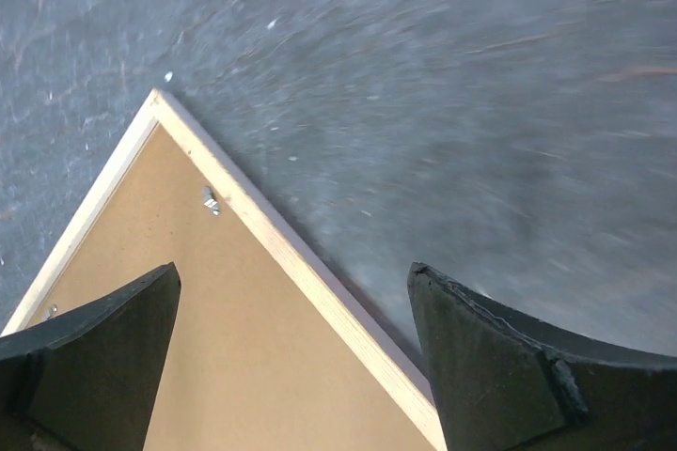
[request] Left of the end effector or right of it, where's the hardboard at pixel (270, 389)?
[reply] Left
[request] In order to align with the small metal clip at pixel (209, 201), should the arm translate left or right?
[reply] Left
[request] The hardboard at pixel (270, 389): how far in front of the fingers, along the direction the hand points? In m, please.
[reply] 0.008 m
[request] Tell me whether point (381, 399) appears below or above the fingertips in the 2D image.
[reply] Below
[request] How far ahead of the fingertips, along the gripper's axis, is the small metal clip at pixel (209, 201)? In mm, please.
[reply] 122 mm
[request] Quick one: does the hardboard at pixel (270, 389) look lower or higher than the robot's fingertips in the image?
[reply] Lower
